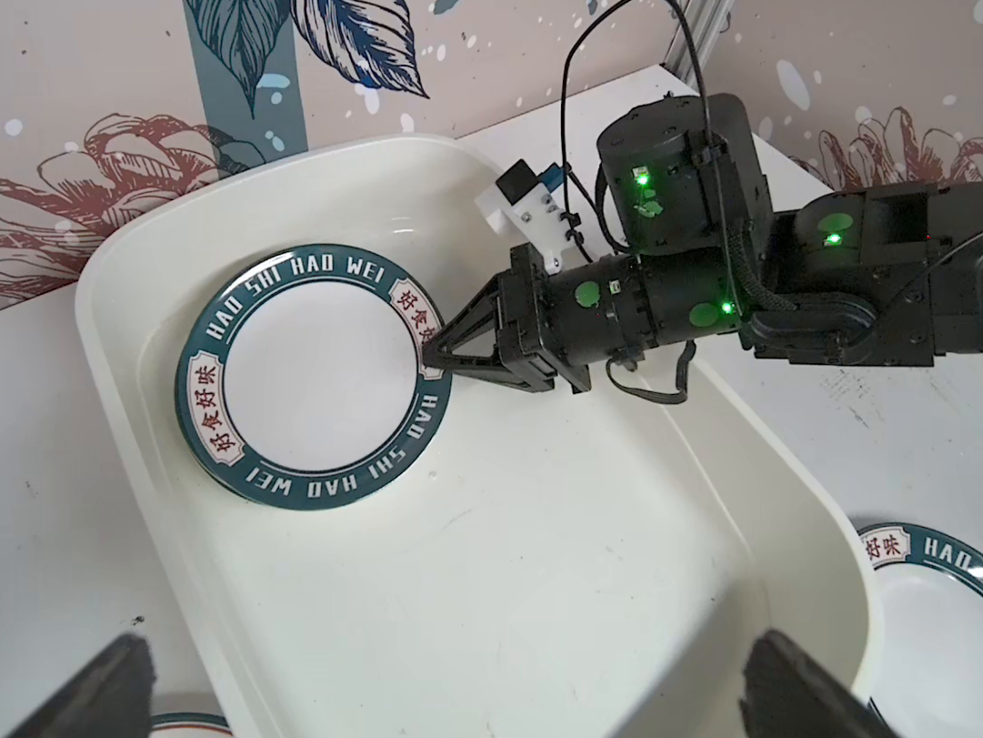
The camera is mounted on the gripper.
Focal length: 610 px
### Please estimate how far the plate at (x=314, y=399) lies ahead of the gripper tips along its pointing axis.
Roughly 11.7 in.

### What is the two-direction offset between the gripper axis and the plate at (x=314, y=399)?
It's 3.6 in to the left and 6.3 in down in the gripper's frame.

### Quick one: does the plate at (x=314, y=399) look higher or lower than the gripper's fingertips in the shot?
In the shot, the plate at (x=314, y=399) appears higher than the gripper's fingertips.

